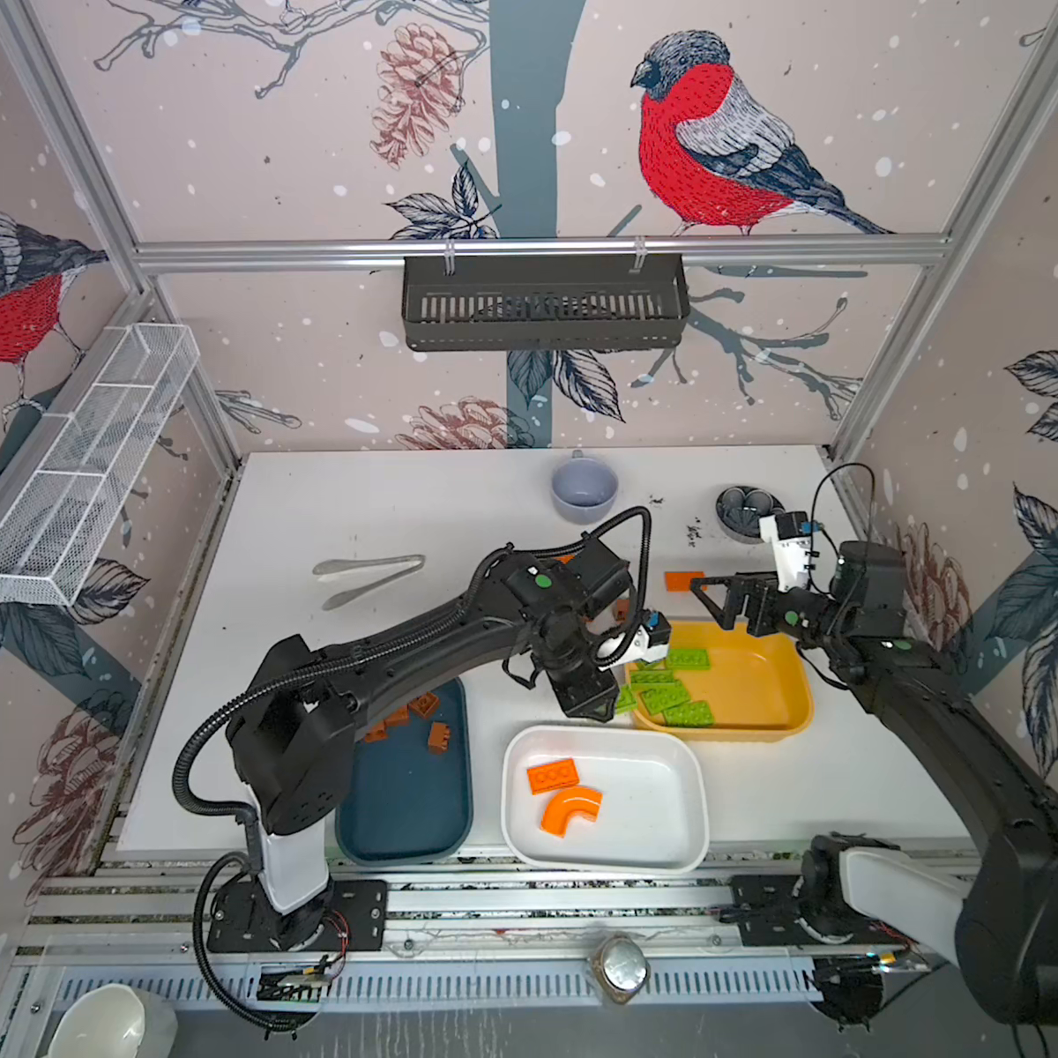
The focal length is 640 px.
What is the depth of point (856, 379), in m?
1.17
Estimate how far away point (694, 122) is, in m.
0.87
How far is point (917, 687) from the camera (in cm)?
56.7
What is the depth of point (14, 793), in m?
0.74
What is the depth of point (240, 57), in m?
0.80
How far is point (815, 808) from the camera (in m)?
0.83
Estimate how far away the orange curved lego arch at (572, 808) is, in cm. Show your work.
Opposite edges: (541, 821), (604, 795)
Actual size ≈ 8.9 cm
Size in the image = √((604 - 541)² + (821 - 795)²) = 68 px
Distance = focal length · actual size / size in the image = 640 · 8.9 / 68 = 83.8 cm
